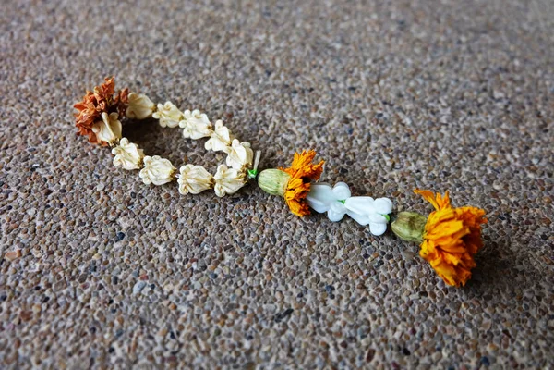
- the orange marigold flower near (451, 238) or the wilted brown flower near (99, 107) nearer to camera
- The orange marigold flower sits closer.
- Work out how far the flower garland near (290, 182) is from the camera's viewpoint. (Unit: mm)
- Looks like 348 mm.
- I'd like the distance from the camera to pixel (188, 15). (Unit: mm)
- Pixel (188, 15) sits about 463 mm away.
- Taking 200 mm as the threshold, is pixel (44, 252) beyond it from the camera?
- yes
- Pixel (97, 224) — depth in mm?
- The depth is 352 mm.
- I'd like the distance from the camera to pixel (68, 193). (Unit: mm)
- 363 mm from the camera.
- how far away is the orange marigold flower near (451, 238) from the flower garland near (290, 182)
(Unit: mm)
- About 72 mm apart.
